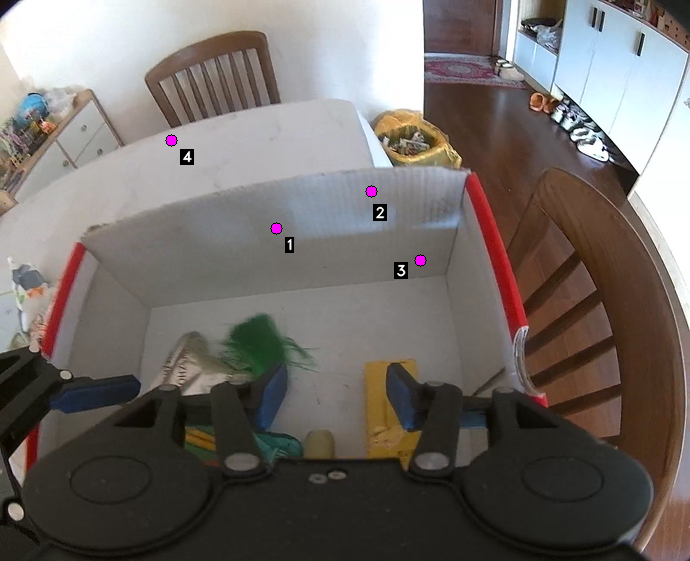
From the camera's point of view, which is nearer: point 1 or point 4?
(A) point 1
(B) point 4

A

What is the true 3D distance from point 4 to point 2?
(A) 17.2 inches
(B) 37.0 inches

A

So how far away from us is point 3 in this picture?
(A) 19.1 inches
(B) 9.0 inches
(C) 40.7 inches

B

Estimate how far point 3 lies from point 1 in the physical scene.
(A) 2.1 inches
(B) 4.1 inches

B

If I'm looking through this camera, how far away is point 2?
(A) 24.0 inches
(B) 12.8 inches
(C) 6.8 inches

C

